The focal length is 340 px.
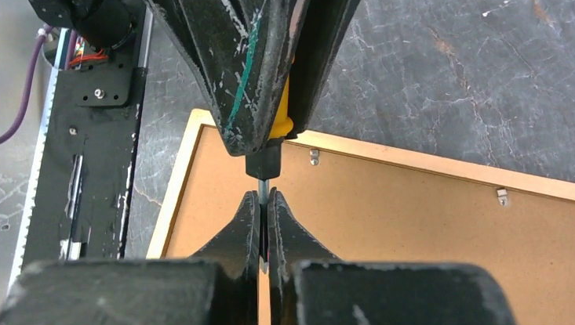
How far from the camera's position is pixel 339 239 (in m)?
0.32

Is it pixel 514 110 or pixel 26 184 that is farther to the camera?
pixel 26 184

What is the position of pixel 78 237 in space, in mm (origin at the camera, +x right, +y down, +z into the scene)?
(-229, 82, 357)

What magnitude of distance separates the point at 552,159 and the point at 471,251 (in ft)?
0.39

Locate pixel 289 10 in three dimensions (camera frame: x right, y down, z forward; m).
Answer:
(0.000, -0.035, 0.077)

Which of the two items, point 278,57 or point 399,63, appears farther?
point 399,63

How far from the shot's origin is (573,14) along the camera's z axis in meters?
0.35

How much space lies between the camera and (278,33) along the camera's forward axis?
0.262ft

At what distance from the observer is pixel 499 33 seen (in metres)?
0.36

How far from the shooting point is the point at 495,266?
30.3 cm

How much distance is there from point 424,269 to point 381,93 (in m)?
0.34

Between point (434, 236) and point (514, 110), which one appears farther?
point (514, 110)

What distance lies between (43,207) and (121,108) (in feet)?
0.47

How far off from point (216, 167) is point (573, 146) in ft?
1.11

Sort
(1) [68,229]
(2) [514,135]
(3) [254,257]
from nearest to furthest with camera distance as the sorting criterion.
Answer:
(3) [254,257]
(2) [514,135]
(1) [68,229]

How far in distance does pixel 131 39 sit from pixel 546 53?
0.45m

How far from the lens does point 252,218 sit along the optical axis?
0.351 feet

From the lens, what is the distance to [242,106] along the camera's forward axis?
0.10 metres

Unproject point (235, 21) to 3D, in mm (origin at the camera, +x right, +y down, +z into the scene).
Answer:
(-13, -35, 84)

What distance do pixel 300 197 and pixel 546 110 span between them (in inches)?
9.86

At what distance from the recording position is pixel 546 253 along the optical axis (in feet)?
0.99

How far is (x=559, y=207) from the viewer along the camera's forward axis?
30.9 cm

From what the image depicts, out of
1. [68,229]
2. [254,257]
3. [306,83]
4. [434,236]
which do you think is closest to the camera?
[254,257]
